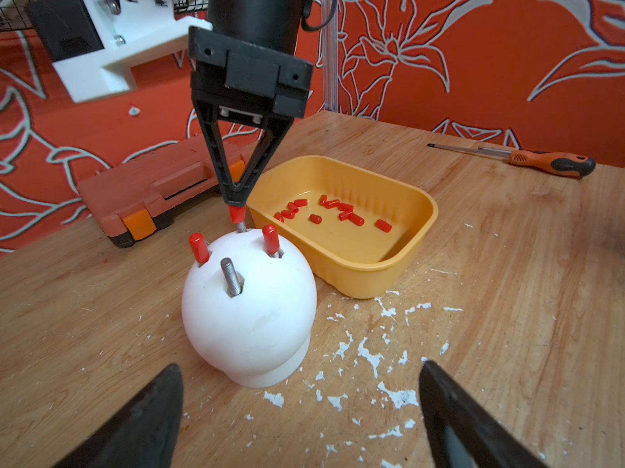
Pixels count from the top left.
### Could you figure out which of the spot at column 29, row 350 and the spot at column 260, row 345 is farther away?
the spot at column 29, row 350

### 89 centimeters — is the spot at column 139, row 156 closer than that to the camera? Return a boolean.
true

### Estimate the distance from the camera to the spot at column 280, row 403.
23.2 centimeters

### From this vantage point, how far off is the spot at column 538, row 373?
24.4 centimeters

